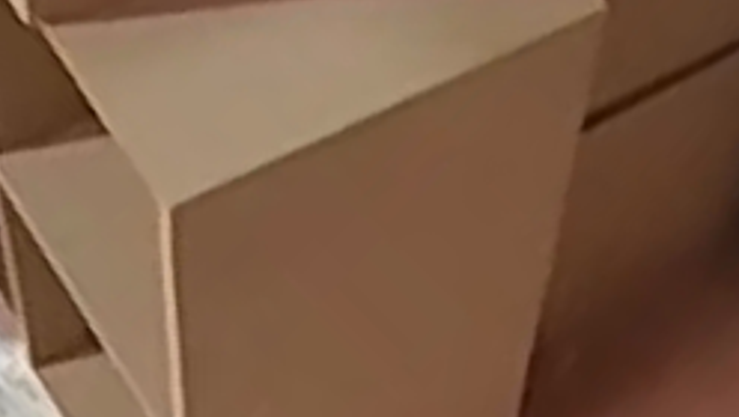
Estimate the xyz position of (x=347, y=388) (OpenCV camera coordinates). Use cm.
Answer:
(-0.6, 4.6, 48.9)

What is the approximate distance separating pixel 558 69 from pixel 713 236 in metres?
0.218

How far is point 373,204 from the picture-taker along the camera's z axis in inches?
16.65

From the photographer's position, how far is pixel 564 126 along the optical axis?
1.465ft

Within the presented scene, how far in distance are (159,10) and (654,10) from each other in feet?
0.524

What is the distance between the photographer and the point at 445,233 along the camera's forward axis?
0.456 meters

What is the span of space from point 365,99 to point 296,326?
0.076 m

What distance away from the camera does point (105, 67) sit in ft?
1.301

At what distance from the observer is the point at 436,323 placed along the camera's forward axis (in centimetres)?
48.9

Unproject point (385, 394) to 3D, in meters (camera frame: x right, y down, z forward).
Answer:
(0.004, 0.049, 0.505)

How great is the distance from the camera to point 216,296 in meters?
0.414

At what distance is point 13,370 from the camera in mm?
607

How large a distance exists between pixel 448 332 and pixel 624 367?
12.8 centimetres

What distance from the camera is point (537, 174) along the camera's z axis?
459 millimetres

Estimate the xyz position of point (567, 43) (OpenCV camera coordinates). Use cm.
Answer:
(4.3, -3.6, 41.4)

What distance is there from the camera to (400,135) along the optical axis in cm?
40.5

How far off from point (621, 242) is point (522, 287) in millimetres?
129
